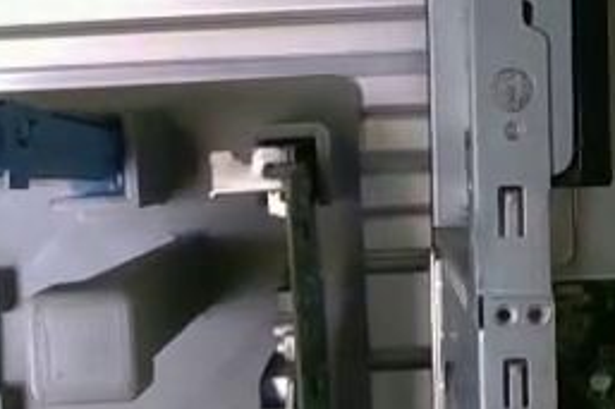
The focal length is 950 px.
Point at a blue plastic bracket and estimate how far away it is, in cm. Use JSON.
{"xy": [15, 139], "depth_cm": 24.7}
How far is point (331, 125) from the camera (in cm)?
37.4
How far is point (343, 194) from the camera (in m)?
0.38
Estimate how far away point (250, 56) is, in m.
0.38
